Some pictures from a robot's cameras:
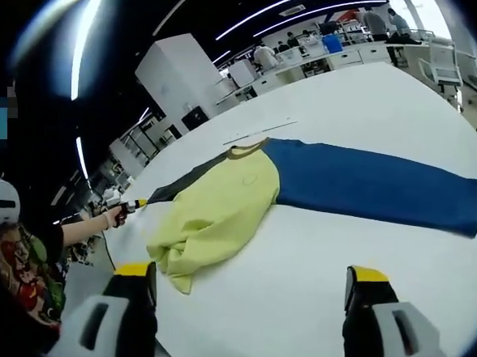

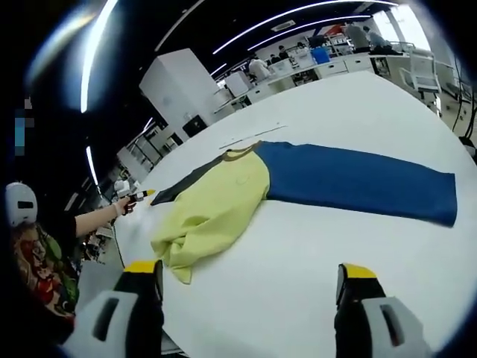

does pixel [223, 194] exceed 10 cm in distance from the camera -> Yes
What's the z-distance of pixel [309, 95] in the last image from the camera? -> 53.9 cm
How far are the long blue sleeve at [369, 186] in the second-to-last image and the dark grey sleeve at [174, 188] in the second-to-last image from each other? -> 56.0 cm
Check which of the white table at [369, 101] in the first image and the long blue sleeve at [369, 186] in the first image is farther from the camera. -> The white table
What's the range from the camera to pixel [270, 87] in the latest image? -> 192.8 cm
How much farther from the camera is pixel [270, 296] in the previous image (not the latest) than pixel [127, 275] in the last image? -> 8.2 cm
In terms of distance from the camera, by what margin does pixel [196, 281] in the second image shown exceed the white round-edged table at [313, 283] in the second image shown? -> 8.1 cm
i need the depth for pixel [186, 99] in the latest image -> 238.9 cm
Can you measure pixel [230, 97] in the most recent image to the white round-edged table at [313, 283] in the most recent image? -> 280.5 cm
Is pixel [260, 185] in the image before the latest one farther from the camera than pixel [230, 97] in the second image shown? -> No
